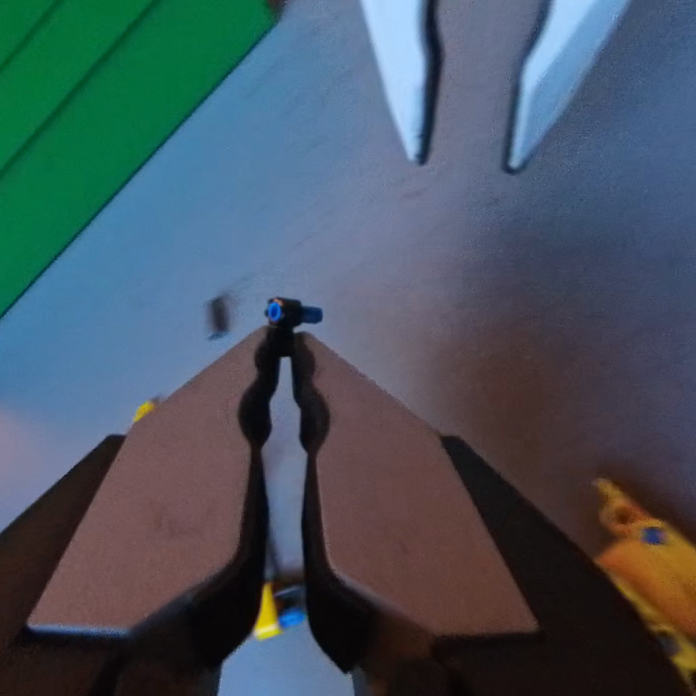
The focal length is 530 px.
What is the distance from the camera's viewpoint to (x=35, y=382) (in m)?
0.243

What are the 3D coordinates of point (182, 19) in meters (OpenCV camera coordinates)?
(-0.075, -0.143, 0.236)

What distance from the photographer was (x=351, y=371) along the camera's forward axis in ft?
0.374

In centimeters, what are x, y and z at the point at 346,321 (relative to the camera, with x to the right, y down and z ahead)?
(-0.3, -0.9, 19.8)

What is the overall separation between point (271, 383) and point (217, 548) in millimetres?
53

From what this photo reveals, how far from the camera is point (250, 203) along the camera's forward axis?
0.235 metres

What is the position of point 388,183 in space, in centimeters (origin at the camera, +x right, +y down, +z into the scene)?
(1.3, -6.2, 21.4)

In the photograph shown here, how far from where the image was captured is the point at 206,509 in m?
0.077

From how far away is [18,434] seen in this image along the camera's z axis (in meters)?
0.235

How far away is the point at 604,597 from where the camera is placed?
0.231 ft

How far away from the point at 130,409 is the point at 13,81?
13.9 cm

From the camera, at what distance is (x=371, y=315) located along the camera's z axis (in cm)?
19.5

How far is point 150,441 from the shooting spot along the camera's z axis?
0.292 feet

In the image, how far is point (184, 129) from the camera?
0.884ft
